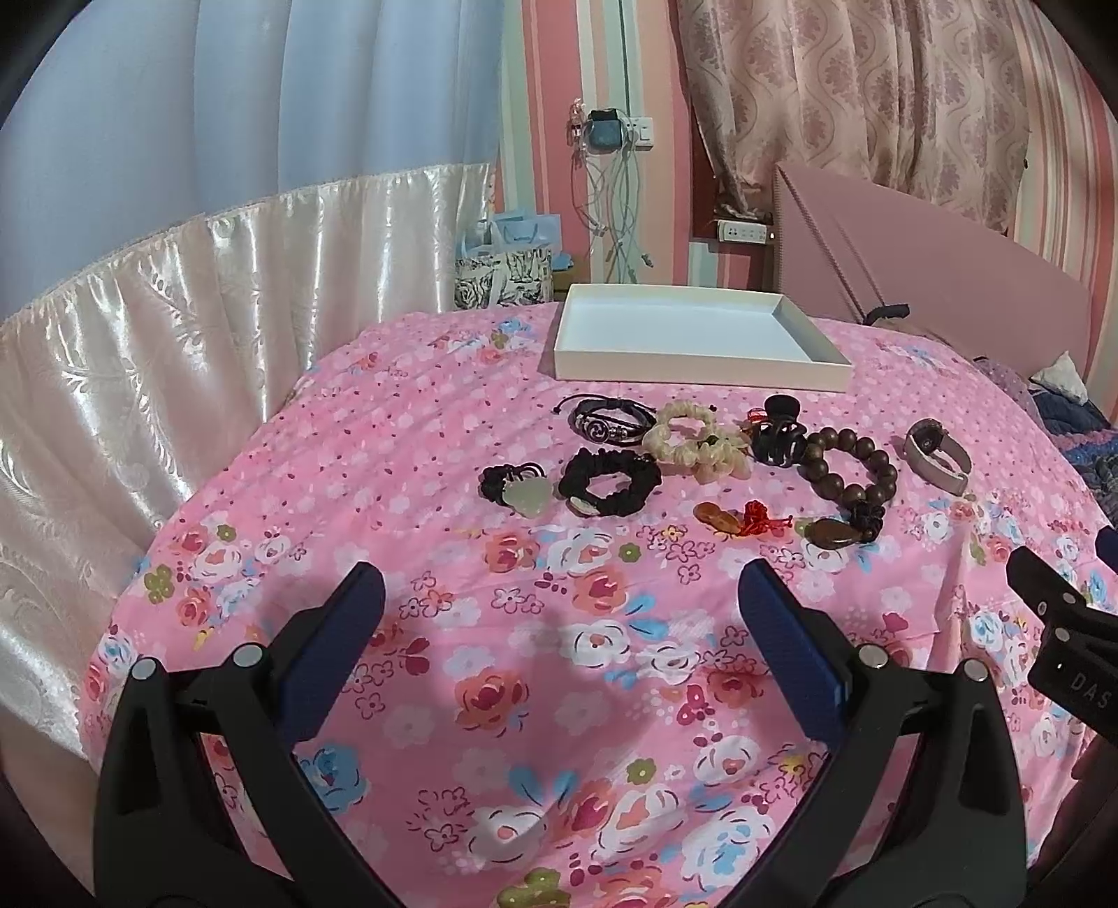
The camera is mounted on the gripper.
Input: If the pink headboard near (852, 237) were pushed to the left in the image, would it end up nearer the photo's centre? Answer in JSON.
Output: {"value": "yes"}
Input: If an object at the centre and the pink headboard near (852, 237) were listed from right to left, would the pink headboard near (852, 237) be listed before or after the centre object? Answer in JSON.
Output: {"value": "before"}
